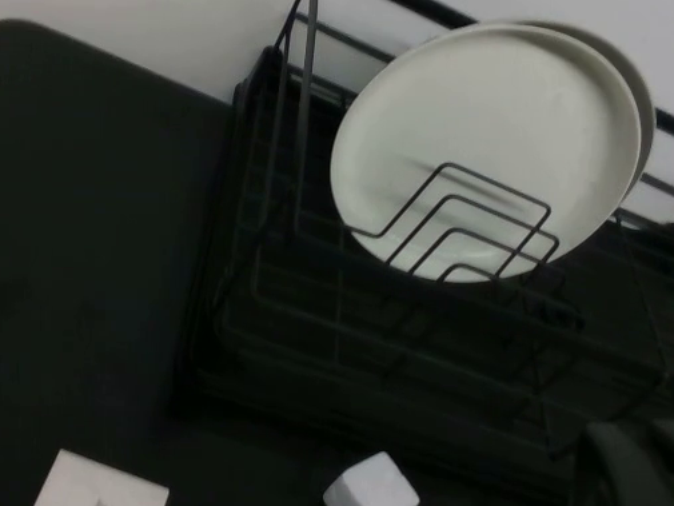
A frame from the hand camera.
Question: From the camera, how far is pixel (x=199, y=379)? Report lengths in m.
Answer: ~0.46 m

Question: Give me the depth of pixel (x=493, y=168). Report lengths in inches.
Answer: ~22 in

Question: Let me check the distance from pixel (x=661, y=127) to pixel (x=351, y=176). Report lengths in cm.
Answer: ~28 cm

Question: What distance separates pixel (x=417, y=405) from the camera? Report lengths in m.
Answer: ~0.50 m

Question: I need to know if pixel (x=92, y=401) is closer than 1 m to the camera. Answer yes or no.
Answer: Yes

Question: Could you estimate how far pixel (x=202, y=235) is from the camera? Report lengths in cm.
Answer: ~56 cm

